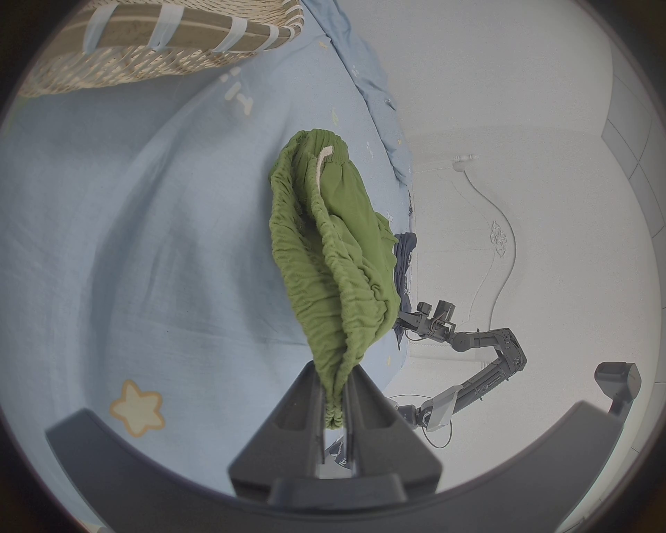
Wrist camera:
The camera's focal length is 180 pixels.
The photo places pixel (174, 295) at a depth of 85 mm.
In this photo, of pixel (412, 235) and pixel (470, 253), the one closer to the camera is pixel (412, 235).
The range from the camera to pixel (223, 148) is 109 mm.
In this photo, of pixel (267, 354) and pixel (488, 317), the more distant one is pixel (488, 317).
The range from the camera to pixel (273, 145) is 154 mm.
